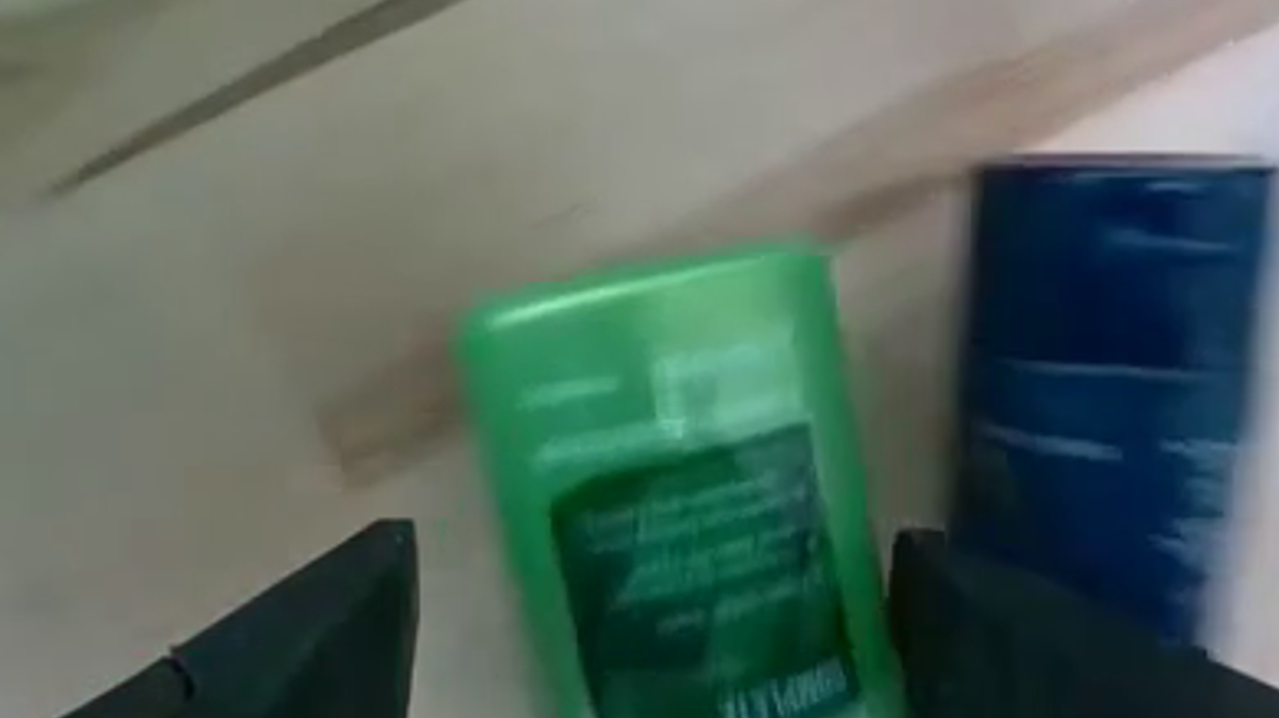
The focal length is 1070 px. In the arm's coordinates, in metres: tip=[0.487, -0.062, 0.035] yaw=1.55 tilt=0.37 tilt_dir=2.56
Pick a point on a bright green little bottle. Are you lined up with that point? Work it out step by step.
Bright green little bottle: at (690, 490)
Going straight down, the gripper lands at: (658, 567)
Error right in the image: about 0.001 m
Error up in the image: about 0.009 m
Image right, in the arm's axes = (cos(yaw), sin(yaw)) = (cos(1.55), sin(1.55)) = (0.021, 1.000)
Image up, in the arm's axes = (-sin(yaw), cos(yaw)) = (-1.000, 0.021)
Move = error right * image right + error up * image up = 0.001 * (0.021, 1.000) + 0.009 * (-1.000, 0.021) = (-0.009, 0.001) m
Goal = tip + move = (0.487, -0.062) + (-0.009, 0.001) = (0.478, -0.061) m
Distance to move = sqrt((-0.009)^2 + 0.001^2) = 0.009 m
Lined up (within 0.02 m)? 0.009 < 0.02, so yes
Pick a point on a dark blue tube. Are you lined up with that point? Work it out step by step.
Dark blue tube: at (1110, 375)
Going straight down, the gripper lands at: (658, 567)
Error right in the image: about 0.038 m
Error up in the image: about 0.020 m
Image right, in the arm's axes = (cos(yaw), sin(yaw)) = (cos(1.55), sin(1.55)) = (0.021, 1.000)
Image up, in the arm's axes = (-sin(yaw), cos(yaw)) = (-1.000, 0.021)
Move = error right * image right + error up * image up = 0.038 * (0.021, 1.000) + 0.020 * (-1.000, 0.021) = (-0.019, 0.038) m
Goal = tip + move = (0.487, -0.062) + (-0.019, 0.038) = (0.468, -0.024) m
Distance to move = sqrt((-0.019)^2 + 0.038^2) = 0.042 m
Lined up (within 0.02 m)? 0.042 >= 0.02, so no
